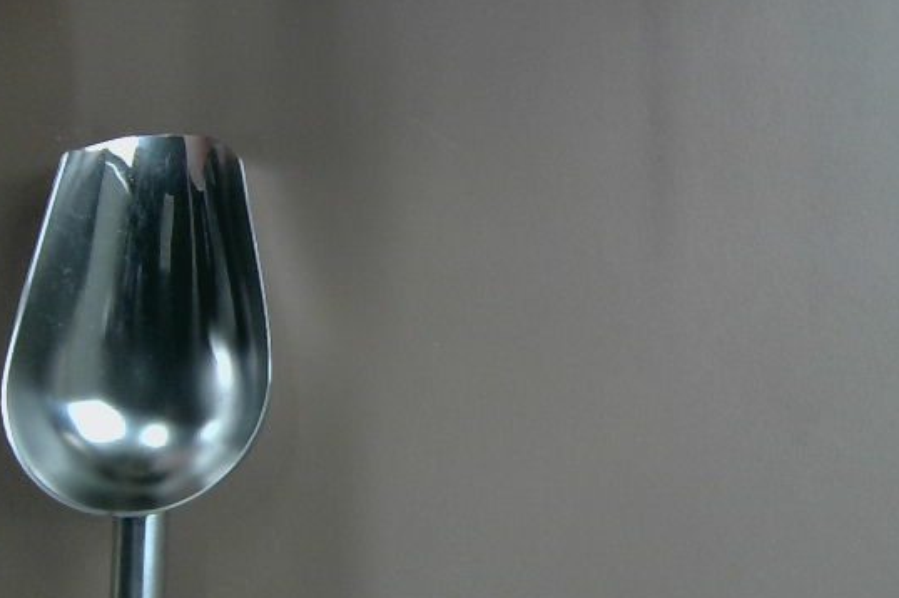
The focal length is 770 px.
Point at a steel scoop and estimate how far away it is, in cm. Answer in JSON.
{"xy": [137, 328], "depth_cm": 29.9}
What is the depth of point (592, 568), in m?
0.34
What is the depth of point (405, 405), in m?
0.33
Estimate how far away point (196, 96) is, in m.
0.32
